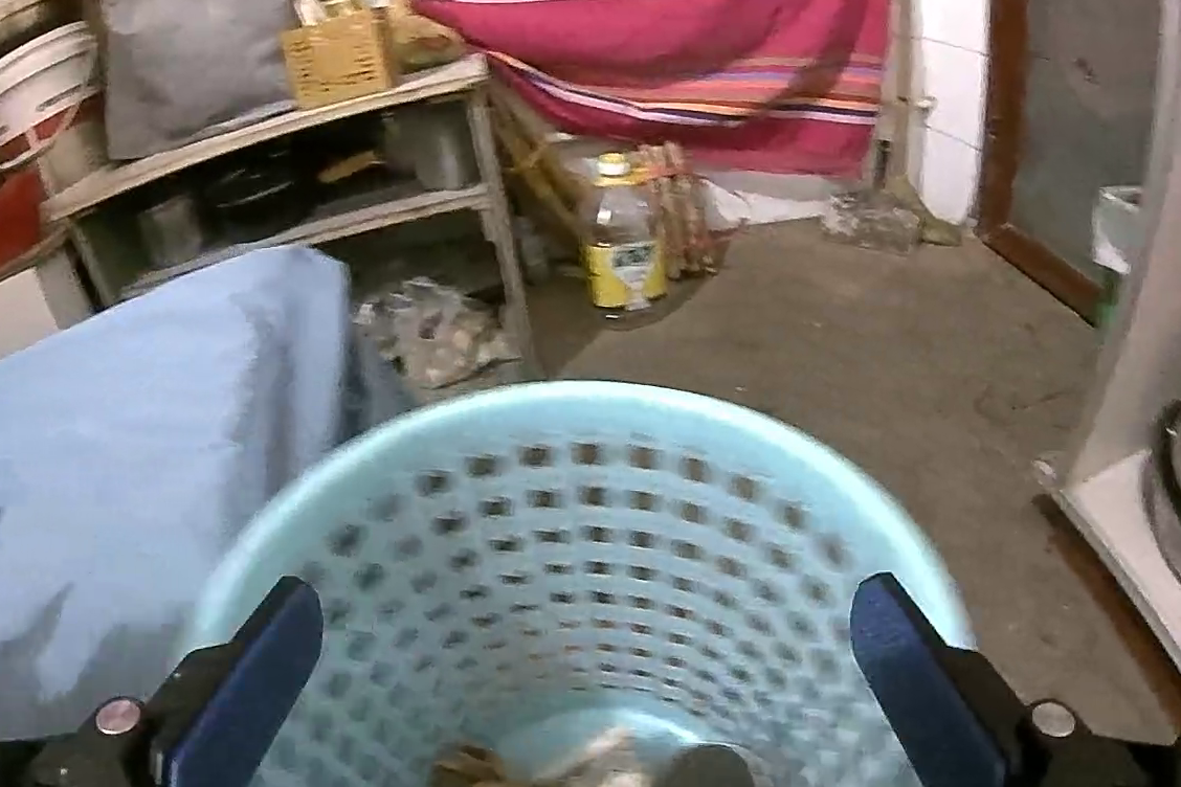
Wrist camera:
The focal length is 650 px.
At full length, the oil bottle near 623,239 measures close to 0.336 m.
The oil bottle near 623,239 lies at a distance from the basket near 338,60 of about 0.621 m.
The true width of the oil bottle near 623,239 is 0.145 m.
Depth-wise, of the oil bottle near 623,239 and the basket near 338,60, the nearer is the basket.
